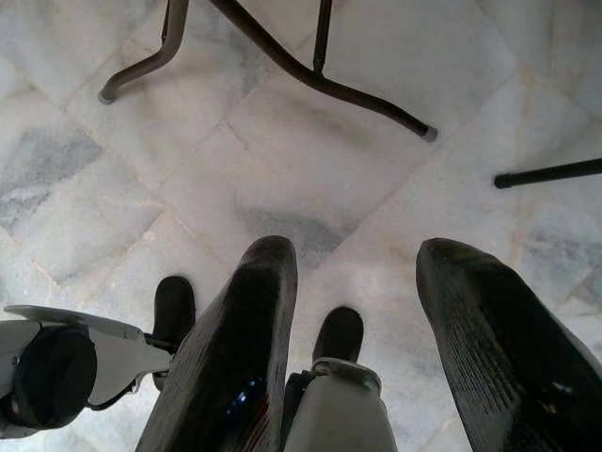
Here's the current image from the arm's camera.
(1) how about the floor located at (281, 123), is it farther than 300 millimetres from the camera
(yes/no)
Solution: Yes.
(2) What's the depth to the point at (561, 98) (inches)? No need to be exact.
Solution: 26 inches.
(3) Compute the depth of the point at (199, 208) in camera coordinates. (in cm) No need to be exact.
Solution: 69 centimetres.
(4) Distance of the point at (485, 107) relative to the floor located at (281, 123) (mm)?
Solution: 362 millimetres.
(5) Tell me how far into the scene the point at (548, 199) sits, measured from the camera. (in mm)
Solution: 638 millimetres.
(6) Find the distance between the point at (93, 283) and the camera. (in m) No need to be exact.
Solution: 0.69 metres.
